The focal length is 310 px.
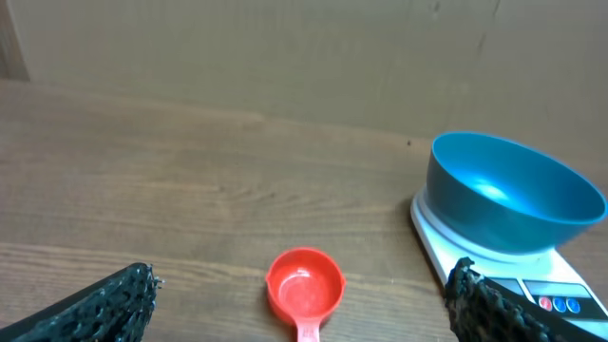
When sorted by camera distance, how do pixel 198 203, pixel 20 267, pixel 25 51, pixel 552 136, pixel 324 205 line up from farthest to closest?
pixel 552 136
pixel 25 51
pixel 324 205
pixel 198 203
pixel 20 267

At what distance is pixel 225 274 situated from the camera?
0.28 meters

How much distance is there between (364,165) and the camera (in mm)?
492

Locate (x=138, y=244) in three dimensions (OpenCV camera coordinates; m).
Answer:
(-0.162, 0.071, 0.299)

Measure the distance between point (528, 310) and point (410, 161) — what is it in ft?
1.57

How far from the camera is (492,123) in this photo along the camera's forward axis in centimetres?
61.8

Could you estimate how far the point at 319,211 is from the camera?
0.38m

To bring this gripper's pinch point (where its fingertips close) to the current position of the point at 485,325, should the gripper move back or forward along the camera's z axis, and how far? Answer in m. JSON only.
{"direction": "back", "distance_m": 0.017}

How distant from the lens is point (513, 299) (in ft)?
0.23

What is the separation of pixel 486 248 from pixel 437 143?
0.12m

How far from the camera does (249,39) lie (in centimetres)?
53.1

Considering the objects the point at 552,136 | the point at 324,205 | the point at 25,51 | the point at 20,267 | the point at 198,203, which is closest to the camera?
the point at 20,267

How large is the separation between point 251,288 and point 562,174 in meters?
0.36

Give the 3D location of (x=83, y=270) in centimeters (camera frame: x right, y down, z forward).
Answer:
(-19.4, 8.6, 26.7)

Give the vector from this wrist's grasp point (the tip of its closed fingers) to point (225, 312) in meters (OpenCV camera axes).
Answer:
(-0.065, 0.083, 0.160)

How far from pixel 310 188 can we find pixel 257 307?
187mm

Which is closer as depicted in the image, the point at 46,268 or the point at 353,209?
the point at 46,268

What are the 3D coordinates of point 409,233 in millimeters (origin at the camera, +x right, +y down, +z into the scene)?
(126, 74, 372)

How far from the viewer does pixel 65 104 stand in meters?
0.52

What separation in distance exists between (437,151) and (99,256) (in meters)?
0.37

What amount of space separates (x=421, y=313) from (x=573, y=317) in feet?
0.46

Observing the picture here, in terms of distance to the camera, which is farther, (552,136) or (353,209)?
(552,136)

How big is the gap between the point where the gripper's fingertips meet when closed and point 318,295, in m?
0.19

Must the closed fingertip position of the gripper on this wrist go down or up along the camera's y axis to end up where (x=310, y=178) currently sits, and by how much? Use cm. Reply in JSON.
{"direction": "up", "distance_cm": 2.5}

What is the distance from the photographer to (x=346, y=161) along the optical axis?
493 millimetres

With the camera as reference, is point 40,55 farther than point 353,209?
Yes

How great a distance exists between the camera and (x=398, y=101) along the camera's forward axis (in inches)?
23.29
